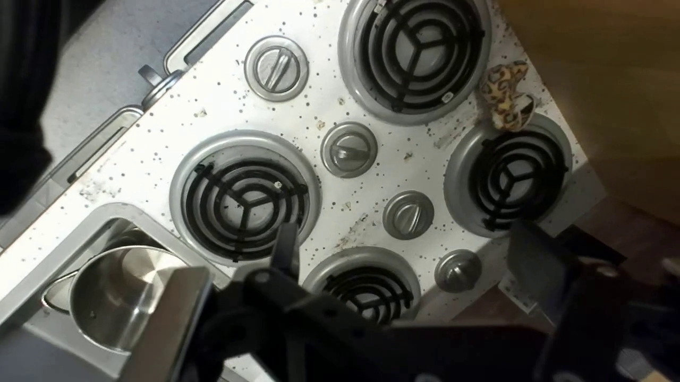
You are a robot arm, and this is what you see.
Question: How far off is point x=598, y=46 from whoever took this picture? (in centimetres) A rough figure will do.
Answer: 27 cm

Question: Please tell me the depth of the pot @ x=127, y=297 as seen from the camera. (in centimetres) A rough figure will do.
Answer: 39 cm

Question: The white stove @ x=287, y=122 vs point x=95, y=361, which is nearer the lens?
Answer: The white stove @ x=287, y=122

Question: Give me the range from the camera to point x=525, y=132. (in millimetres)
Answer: 369 mm

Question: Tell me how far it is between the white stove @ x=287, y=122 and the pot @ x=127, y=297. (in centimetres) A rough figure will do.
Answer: 24 cm

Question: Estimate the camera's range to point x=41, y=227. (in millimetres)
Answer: 332 mm

